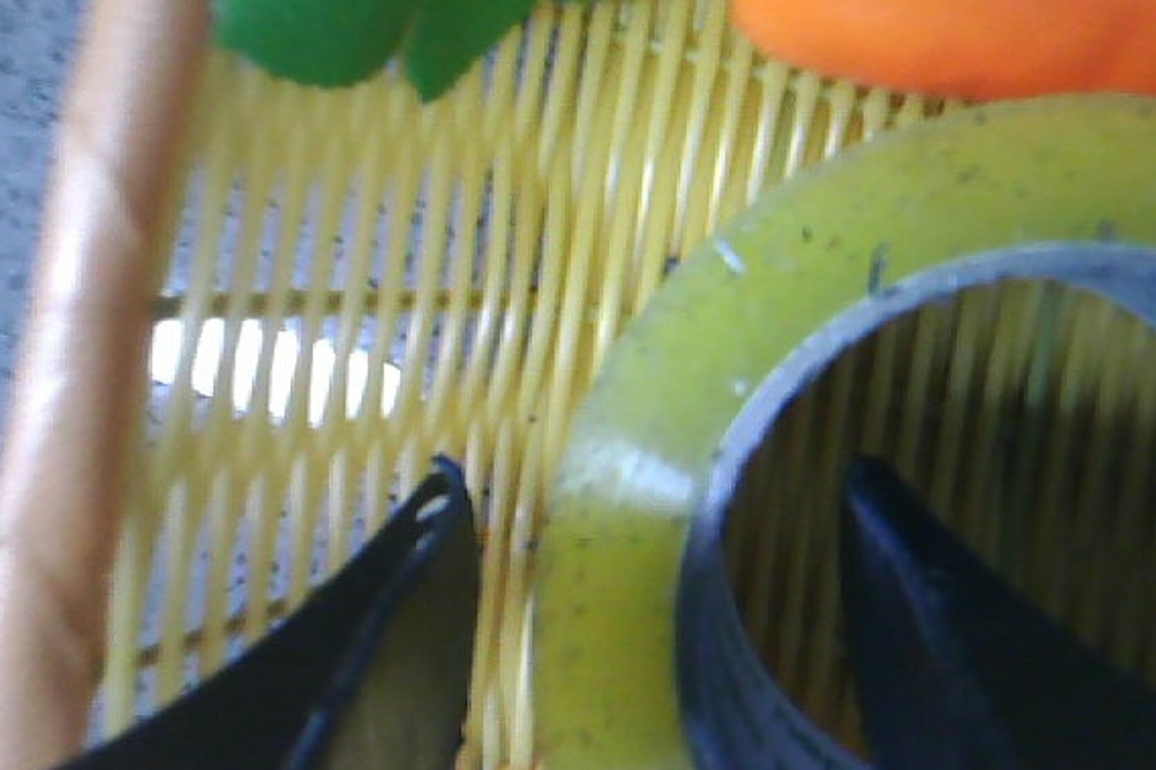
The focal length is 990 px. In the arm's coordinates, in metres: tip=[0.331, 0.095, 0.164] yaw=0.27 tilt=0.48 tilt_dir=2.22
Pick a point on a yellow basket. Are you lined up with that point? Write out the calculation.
Yellow basket: at (472, 242)
Going straight down, the gripper lands at: (651, 537)
Error right in the image ≈ -0.031 m
Error up in the image ≈ 0.039 m
Image right, in the arm's axes = (cos(yaw), sin(yaw)) = (cos(0.27), sin(0.27)) = (0.964, 0.267)
Image up, in the arm's axes = (-sin(yaw), cos(yaw)) = (-0.267, 0.964)
Move = error right · image right + error up · image up = -0.031 · (0.964, 0.267) + 0.039 · (-0.267, 0.964) = (-0.040, 0.029) m
Target = tip + move = (0.331, 0.095) + (-0.040, 0.029) = (0.291, 0.124) m
Length of the move = √((-0.040)² + 0.029²) = 0.049 m
Lined up (within 0.02 m)? 0.049 ≥ 0.02, so no
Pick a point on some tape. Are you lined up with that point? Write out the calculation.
Tape: at (1140, 202)
Going straight down, the gripper lands at: (651, 537)
Error right in the image ≈ 0.052 m
Error up in the image ≈ 0.035 m
Image right, in the arm's axes = (cos(yaw), sin(yaw)) = (cos(0.27), sin(0.27)) = (0.964, 0.267)
Image up, in the arm's axes = (-sin(yaw), cos(yaw)) = (-0.267, 0.964)
Move = error right · image right + error up · image up = 0.052 · (0.964, 0.267) + 0.035 · (-0.267, 0.964) = (0.041, 0.048) m
Target = tip + move = (0.331, 0.095) + (0.041, 0.048) = (0.372, 0.143) m
Length of the move = √(0.041² + 0.048²) = 0.063 m
Lined up (within 0.02 m)? 0.063 ≥ 0.02, so no
